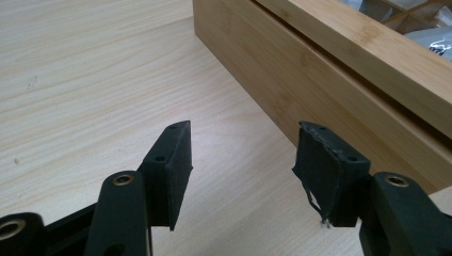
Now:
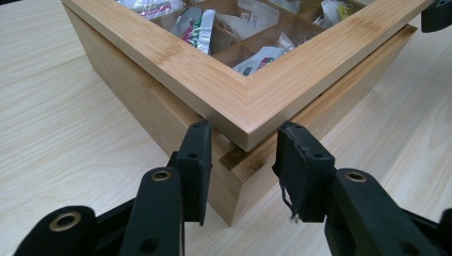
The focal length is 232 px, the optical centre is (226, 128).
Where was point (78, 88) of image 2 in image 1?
[182, 50]
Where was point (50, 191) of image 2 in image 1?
hidden
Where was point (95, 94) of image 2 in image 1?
[200, 59]
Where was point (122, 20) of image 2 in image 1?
out of view
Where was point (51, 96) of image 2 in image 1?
[157, 56]
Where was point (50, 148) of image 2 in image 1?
[162, 108]
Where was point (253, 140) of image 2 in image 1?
out of view
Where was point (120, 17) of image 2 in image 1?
out of view
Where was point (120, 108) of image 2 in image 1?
[228, 76]
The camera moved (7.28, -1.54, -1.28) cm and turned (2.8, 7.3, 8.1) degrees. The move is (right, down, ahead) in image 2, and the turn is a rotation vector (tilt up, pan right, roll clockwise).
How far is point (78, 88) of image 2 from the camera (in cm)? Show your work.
Same point in image 1: (182, 50)
Lens distortion: small
Without the rotation = (182, 50) rotated by (-2.8, -7.3, -8.1) degrees = (141, 69)
Disparity in x = 141 - 78 = 63 px
Pixels from centre = 141 - 226 = -85 px
Depth = (focal length * move right - pixels from centre * move ahead) / disparity = (232 * 7.28 - (-85) * (-1.28)) / 63 = (1688.96 - 108.8) / 63 = 1580.16 / 63 = 25.1 cm
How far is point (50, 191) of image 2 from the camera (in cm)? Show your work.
Same point in image 1: hidden, so can't triangulate
Estimated depth ~ 17.4 cm
